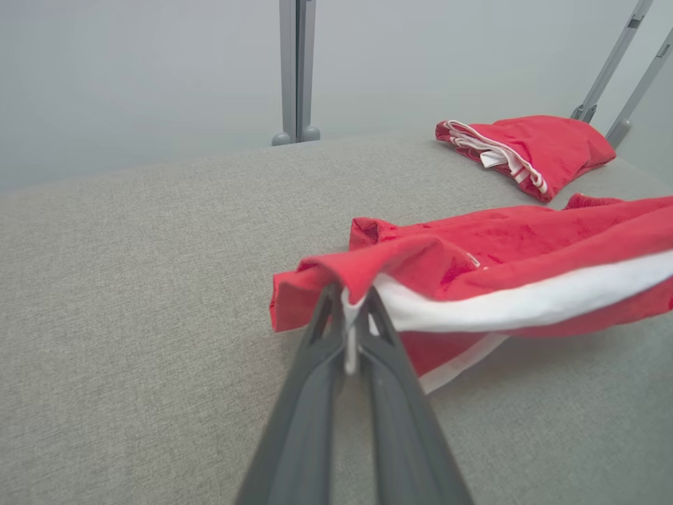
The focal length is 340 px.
[request] please estimate depth for pixel (569, 162)
[reply] 40.0 cm.
[request] Quick one: depth of pixel (66, 464)?
[reply] Its depth is about 17.4 cm.
[request] Please compute the straight-line distance between pixel (29, 76) and pixel (569, 162).
[reply] It's about 74.8 cm.
